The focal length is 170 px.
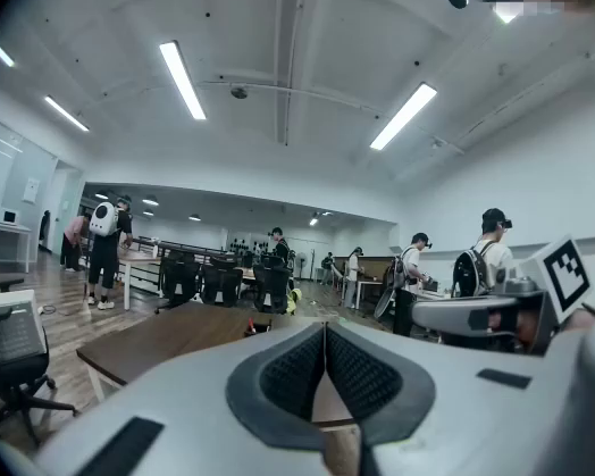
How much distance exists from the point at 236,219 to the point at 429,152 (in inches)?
206.70

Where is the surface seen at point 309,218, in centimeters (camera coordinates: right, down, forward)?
(36.5, -60.4, 529.9)

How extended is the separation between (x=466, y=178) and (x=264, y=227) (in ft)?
16.810

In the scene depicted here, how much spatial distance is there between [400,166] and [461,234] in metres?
1.985

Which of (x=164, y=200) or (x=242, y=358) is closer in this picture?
(x=242, y=358)

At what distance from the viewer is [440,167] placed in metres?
2.357

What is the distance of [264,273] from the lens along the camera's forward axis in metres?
2.210

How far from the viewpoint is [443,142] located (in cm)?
177.9

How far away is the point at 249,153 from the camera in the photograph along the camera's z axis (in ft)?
10.851

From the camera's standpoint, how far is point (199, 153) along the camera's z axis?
325.0 centimetres

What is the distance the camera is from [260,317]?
3.256ft

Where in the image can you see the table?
(160,342)

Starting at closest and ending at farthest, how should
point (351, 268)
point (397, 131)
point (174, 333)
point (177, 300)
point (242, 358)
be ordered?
point (242, 358)
point (174, 333)
point (397, 131)
point (177, 300)
point (351, 268)

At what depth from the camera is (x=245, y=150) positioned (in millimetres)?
3308

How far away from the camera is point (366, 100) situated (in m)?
1.978

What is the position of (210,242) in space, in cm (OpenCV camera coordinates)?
(-286.2, 15.3, 544.2)

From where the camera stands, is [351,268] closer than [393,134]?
No

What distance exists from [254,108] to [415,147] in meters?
2.994
